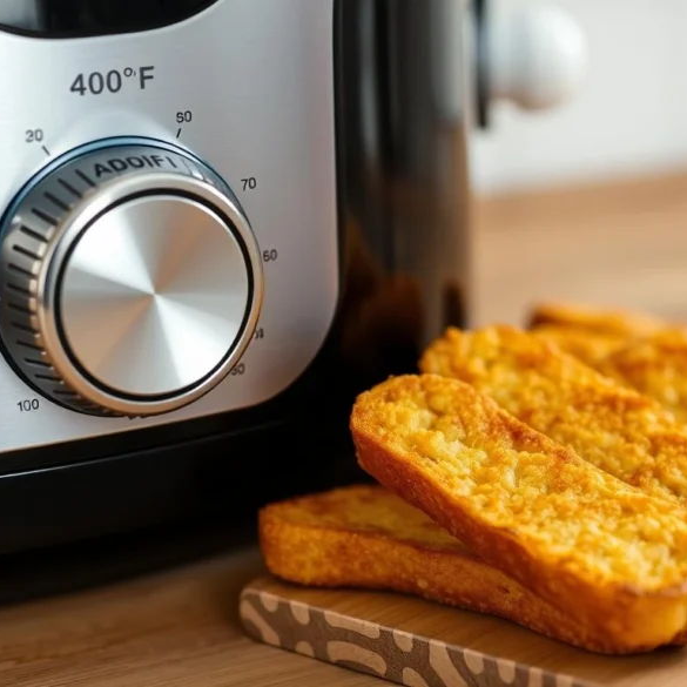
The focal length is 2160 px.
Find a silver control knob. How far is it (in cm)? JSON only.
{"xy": [126, 281], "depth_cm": 40.3}
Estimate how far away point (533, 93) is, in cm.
54.0
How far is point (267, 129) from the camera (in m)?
0.429
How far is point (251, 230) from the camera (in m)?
0.427
